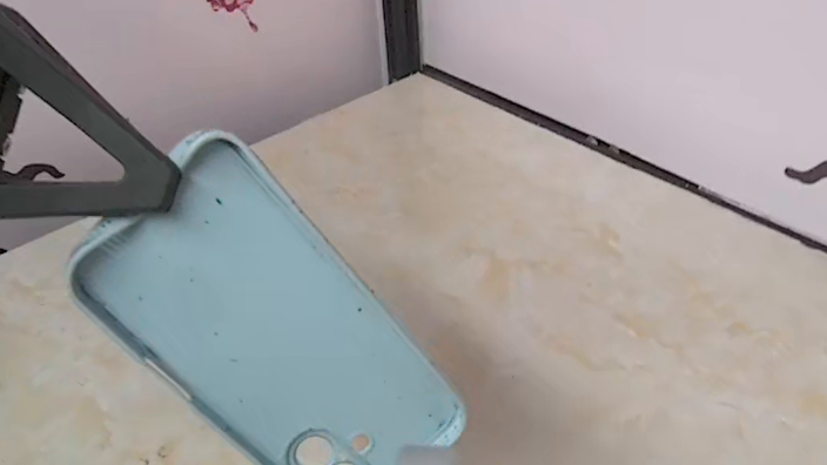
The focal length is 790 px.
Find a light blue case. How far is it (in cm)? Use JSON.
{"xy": [219, 285], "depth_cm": 27.2}
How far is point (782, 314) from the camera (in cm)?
55.1
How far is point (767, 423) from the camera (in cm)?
47.7
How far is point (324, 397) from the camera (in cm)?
28.0
